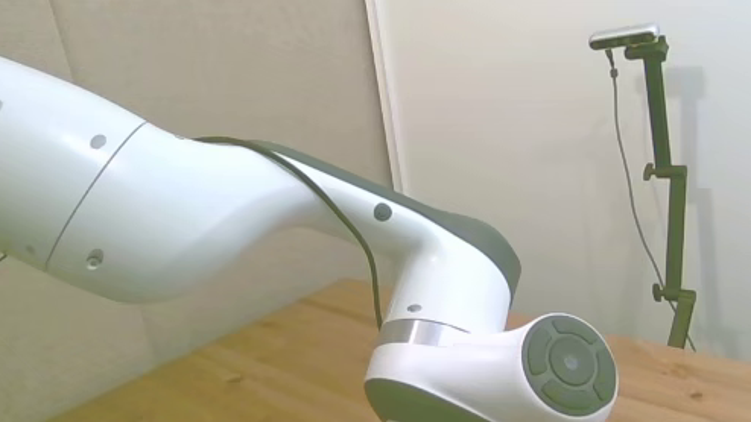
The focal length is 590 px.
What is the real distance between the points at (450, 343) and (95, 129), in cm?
25.8
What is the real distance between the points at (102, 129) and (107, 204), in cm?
4.6
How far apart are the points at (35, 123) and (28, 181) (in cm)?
3.2
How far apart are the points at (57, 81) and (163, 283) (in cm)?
13.4
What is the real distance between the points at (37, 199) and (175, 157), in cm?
7.3
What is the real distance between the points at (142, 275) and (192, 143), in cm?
9.0
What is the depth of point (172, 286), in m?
0.35
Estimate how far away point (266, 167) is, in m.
0.40
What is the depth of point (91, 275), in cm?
33.4
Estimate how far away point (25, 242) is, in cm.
32.6
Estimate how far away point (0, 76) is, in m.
0.32
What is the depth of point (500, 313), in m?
0.46
